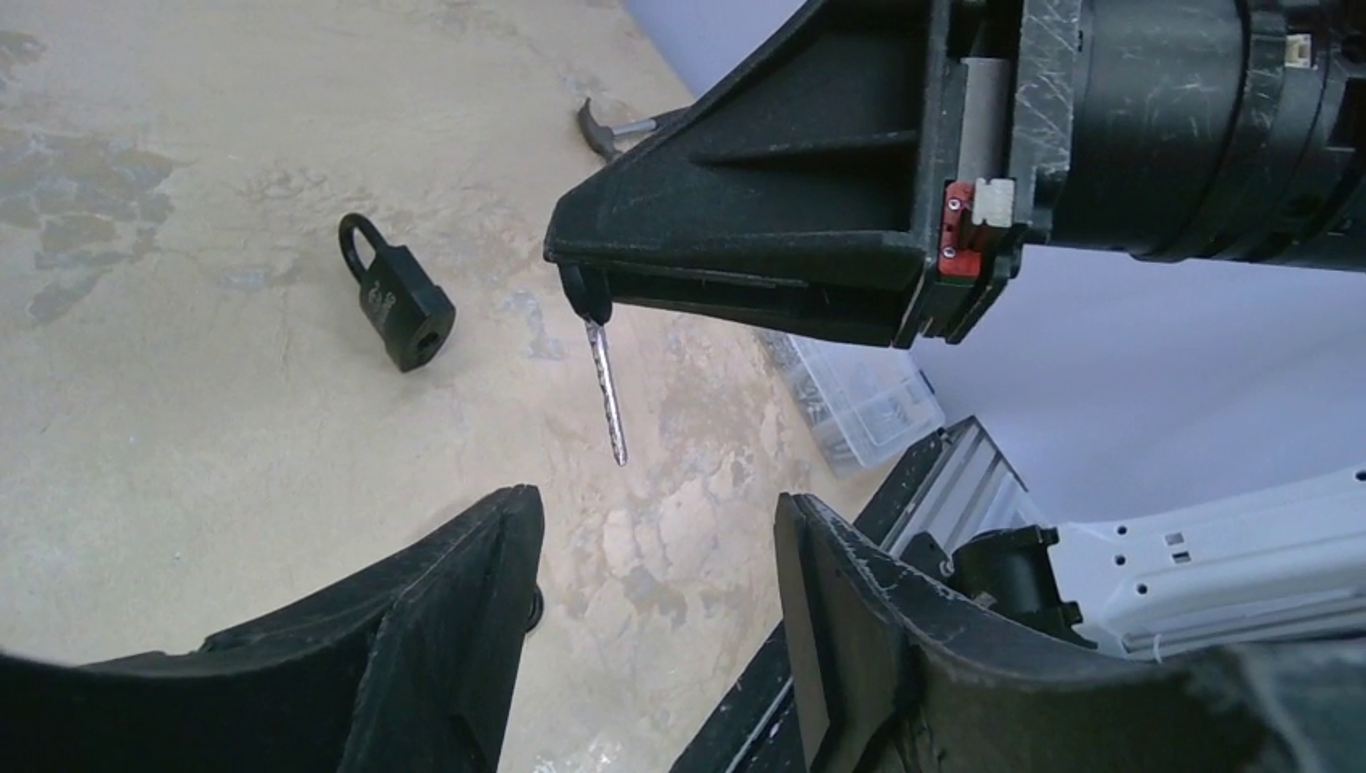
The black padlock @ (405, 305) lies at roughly 37 centimeters from the camera.
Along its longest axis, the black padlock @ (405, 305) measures 9 centimeters.
